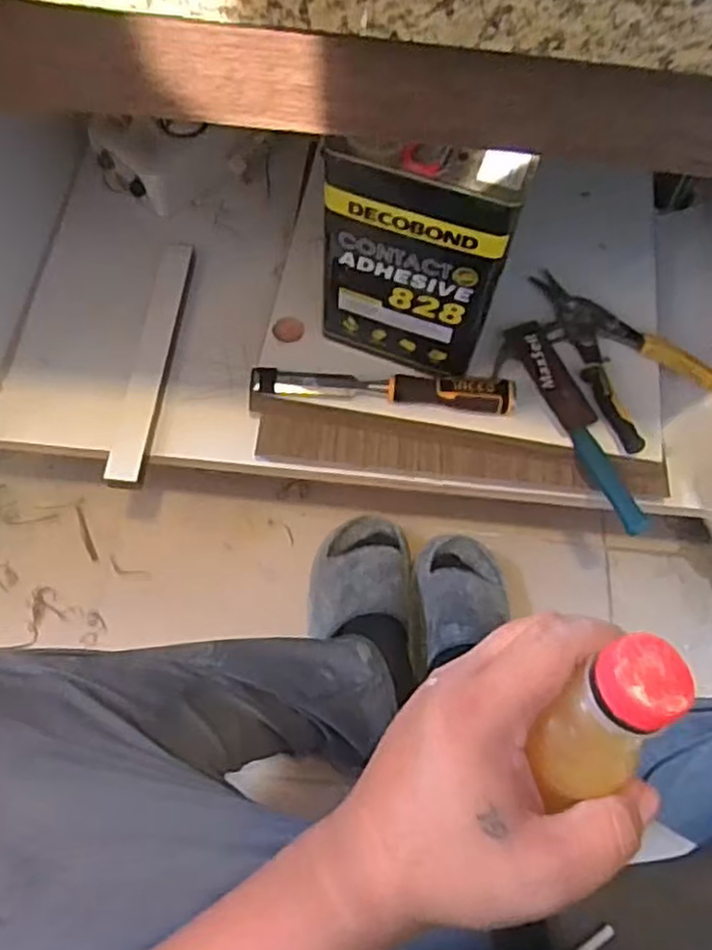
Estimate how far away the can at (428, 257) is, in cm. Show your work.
Edges: (428, 145), (430, 375)
Real size ≈ 21.7 cm
Apparent size = √((430 - 428)² + (375 - 145)²) = 230 px
Focal length ≈ 710 px
Depth = focal length · real size / apparent size = 710 · 21.7 / 230 = 67.0 cm
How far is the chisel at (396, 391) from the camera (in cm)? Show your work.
Edges: (249, 383), (513, 398)
Real size ≈ 27.6 cm
Apparent size = √((513 - 249)² + (398 - 383)²) = 264 px
Depth = focal length · real size / apparent size = 710 · 27.6 / 264 = 74.2 cm
